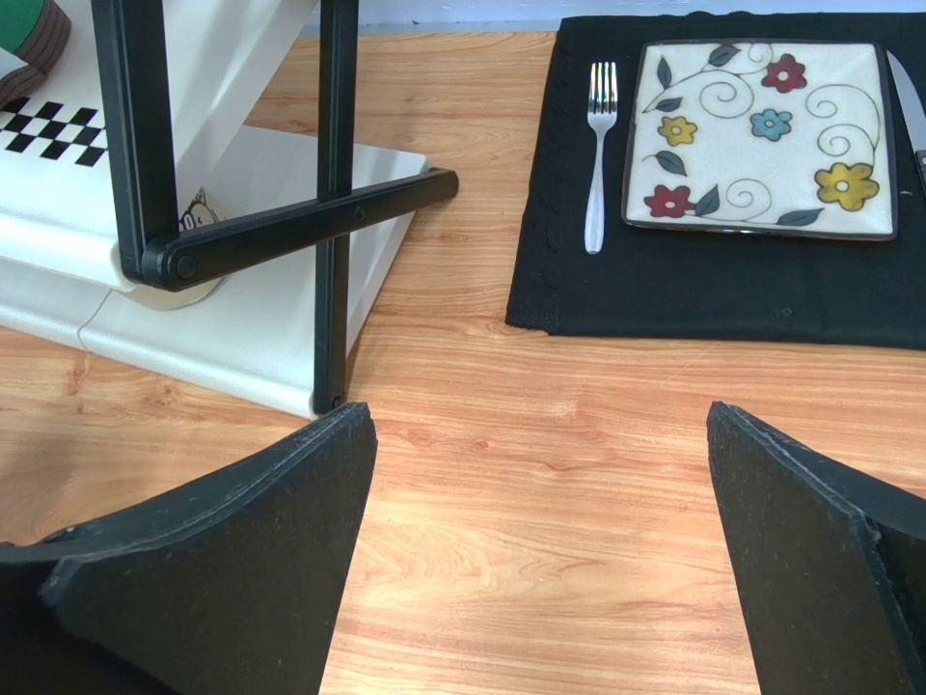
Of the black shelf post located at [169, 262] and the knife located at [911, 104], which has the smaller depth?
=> The black shelf post.
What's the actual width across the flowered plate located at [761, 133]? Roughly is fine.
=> About 21 cm.
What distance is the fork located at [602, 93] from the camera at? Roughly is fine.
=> About 58 cm.
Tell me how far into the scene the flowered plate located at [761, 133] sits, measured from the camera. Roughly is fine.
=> About 53 cm.
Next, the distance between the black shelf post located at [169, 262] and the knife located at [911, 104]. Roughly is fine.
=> About 57 cm.
